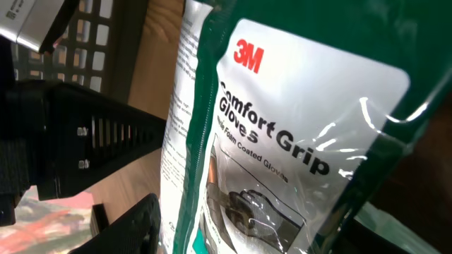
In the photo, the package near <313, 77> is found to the right of the gripper.
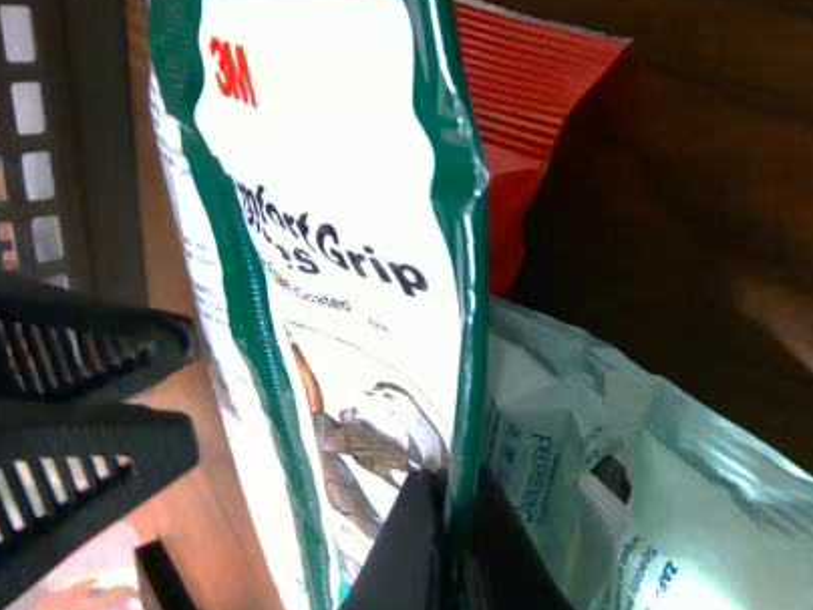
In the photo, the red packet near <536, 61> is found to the right of the gripper.
